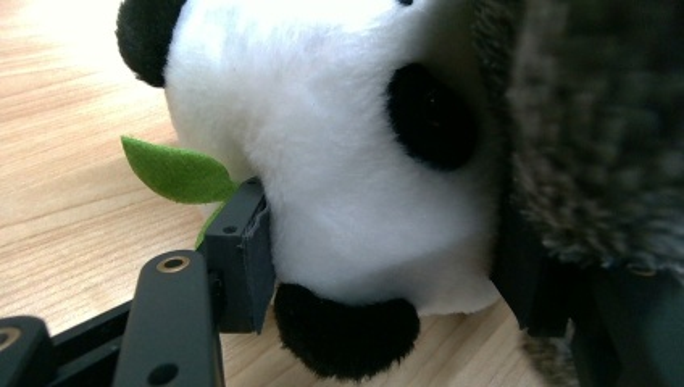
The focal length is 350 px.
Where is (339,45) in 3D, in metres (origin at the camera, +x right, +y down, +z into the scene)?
(-0.001, -0.035, 0.083)

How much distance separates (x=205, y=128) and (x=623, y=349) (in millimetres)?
100

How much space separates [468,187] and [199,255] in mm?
59

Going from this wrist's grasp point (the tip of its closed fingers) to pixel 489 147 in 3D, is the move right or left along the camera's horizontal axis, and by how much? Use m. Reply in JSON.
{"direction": "right", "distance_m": 0.021}

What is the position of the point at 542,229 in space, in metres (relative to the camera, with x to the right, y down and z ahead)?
(0.039, 0.007, 0.067)

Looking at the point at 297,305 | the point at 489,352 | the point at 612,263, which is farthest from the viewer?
the point at 489,352

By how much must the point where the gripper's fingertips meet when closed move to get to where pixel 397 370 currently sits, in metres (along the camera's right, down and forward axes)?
(0.012, 0.062, 0.023)

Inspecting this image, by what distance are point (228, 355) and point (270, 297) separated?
52mm

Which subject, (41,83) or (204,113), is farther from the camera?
(41,83)

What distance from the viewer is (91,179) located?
14.1 centimetres

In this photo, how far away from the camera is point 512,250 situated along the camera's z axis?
7.7cm

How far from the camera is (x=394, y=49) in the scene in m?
0.069

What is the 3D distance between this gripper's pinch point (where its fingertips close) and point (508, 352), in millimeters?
98

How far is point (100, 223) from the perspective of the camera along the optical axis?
13.3cm

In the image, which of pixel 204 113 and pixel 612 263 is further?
pixel 204 113

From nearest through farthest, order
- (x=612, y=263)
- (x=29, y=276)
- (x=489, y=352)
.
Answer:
(x=612, y=263) < (x=29, y=276) < (x=489, y=352)

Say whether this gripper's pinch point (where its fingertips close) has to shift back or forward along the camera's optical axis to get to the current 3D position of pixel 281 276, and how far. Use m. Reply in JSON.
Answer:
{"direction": "back", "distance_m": 0.024}

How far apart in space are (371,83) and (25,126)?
156 millimetres

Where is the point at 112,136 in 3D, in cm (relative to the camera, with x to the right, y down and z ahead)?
(-10.1, -2.5, 15.3)

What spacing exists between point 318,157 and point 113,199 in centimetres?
10.7

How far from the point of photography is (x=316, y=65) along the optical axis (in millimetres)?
76

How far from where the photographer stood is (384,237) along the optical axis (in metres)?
0.078

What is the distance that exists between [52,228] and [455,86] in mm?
146

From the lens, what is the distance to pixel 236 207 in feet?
0.272

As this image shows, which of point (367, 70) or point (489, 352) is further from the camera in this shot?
point (489, 352)

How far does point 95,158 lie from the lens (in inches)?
5.73

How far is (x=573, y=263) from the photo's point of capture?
0.218 ft
